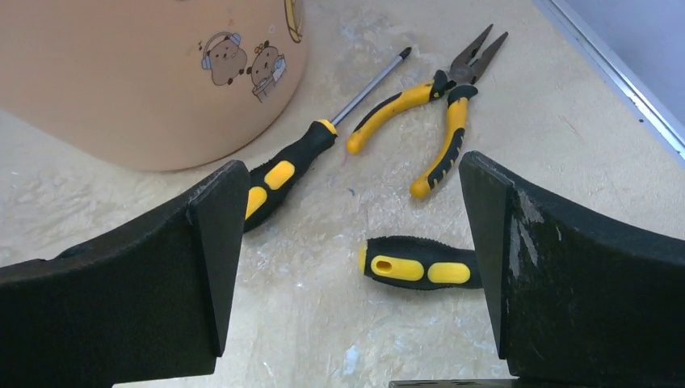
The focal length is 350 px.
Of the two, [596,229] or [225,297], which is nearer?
[596,229]

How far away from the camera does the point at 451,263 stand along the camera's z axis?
0.215 meters

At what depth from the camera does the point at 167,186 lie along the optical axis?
30.0 cm

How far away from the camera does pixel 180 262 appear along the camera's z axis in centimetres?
8.4

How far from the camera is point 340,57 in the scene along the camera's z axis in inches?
13.43

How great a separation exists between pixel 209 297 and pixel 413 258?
0.144 meters

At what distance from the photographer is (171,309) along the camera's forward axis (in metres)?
0.080

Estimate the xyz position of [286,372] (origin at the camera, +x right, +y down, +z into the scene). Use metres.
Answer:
(-0.040, 0.112, 0.225)

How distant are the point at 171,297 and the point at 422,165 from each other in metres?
0.235

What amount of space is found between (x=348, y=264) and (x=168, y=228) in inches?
7.21

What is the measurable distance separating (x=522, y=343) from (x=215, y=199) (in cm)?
9.3

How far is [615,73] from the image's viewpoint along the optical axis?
0.901 feet

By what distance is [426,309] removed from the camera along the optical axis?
0.774 ft

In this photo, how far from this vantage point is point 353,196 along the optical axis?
277 millimetres

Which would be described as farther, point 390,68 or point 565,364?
point 390,68

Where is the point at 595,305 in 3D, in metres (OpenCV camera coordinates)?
(0.045, 0.019, 0.063)

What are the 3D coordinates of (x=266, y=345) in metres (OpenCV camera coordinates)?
(-0.054, 0.098, 0.233)

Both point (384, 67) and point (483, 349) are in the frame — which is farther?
point (384, 67)

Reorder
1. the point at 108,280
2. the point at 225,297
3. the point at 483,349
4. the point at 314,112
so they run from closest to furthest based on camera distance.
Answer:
the point at 108,280 < the point at 225,297 < the point at 483,349 < the point at 314,112

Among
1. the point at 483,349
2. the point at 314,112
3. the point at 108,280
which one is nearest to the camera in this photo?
the point at 108,280

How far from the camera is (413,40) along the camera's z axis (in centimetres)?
34.2

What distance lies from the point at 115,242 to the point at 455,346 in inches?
8.27

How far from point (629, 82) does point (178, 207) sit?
328 mm
